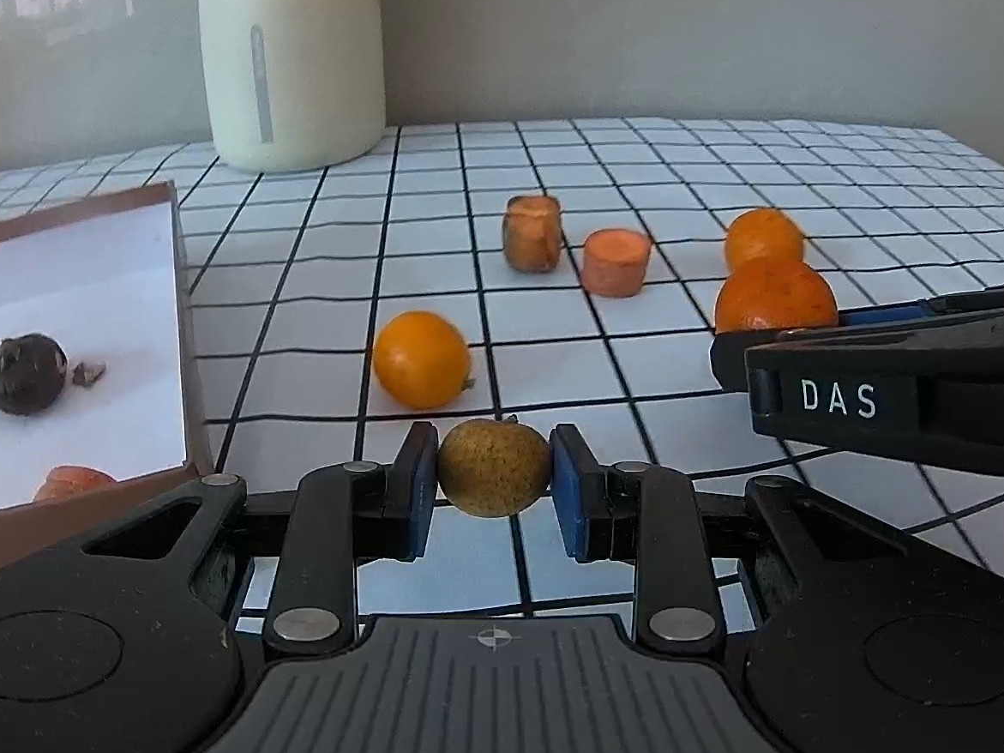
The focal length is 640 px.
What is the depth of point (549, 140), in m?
0.476
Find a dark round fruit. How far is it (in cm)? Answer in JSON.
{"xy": [25, 376], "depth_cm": 19.5}
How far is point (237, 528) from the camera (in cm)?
8.7
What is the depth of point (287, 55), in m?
0.382
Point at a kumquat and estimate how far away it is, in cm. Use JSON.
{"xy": [422, 360], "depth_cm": 20.8}
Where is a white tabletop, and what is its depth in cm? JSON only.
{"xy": [666, 174], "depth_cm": 41.7}
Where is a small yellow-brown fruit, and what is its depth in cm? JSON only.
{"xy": [495, 467], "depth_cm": 13.7}
